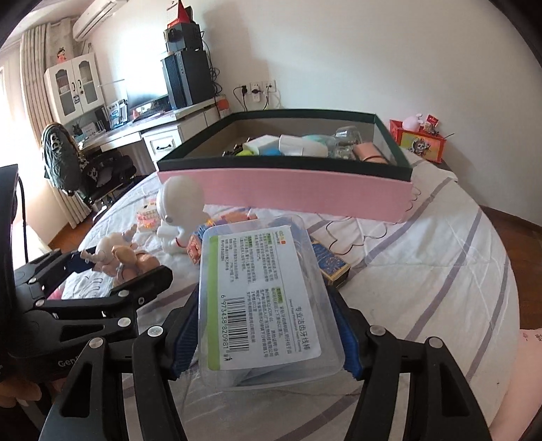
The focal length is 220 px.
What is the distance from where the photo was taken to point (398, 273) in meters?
0.141

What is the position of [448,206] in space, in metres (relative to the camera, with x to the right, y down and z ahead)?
(0.211, -0.021, 0.194)

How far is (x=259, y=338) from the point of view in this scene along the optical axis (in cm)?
7.4

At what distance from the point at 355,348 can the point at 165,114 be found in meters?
1.376

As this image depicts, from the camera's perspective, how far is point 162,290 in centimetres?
13.2

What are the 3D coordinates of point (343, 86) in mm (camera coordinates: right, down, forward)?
(439, -815, 1080)

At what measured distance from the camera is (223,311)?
8.4 centimetres

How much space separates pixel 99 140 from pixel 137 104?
420 mm

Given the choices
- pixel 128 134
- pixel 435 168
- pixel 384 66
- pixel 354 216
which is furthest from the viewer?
pixel 128 134

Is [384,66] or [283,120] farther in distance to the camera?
[384,66]

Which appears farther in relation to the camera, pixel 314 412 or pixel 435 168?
pixel 435 168

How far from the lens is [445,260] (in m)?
0.140

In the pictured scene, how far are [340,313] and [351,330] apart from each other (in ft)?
0.039

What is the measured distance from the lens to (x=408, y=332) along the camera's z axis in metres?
0.105

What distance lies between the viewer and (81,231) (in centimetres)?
151.2

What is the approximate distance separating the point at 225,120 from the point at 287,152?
0.704ft

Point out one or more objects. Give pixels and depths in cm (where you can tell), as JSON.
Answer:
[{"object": "blue carton", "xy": [330, 264], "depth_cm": 14.5}, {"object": "clear plastic box", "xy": [258, 288]}, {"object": "doll", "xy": [124, 253], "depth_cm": 12.1}]

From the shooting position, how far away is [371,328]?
7.0 cm
